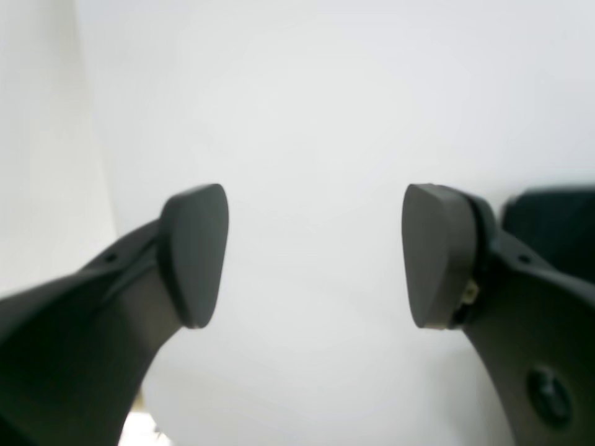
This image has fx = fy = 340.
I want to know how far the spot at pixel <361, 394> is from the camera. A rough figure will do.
23 cm.
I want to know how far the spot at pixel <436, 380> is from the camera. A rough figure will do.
21 cm.
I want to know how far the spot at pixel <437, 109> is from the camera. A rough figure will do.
19 cm.
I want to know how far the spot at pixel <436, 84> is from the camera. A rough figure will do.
19 cm.
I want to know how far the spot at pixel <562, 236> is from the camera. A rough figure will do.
16 cm.
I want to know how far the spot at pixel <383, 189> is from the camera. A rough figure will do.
21 cm.
